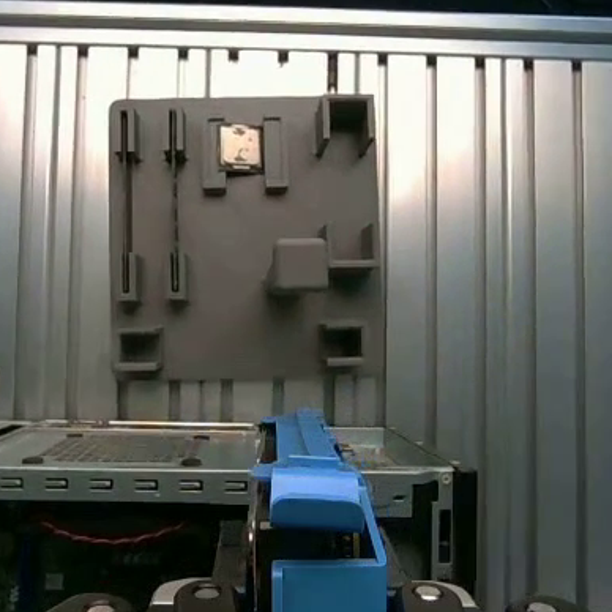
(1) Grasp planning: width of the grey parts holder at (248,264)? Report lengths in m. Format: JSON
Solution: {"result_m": 0.202}
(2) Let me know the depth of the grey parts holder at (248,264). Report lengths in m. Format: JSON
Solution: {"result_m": 0.480}
